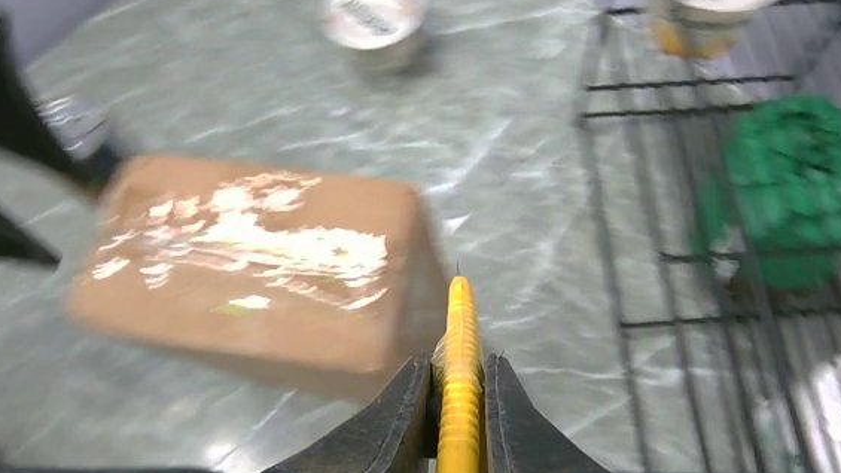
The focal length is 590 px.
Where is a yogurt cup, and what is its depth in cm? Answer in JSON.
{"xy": [372, 14], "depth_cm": 56.5}
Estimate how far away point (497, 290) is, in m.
0.516
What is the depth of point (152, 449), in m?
0.491
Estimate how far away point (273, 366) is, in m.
0.305
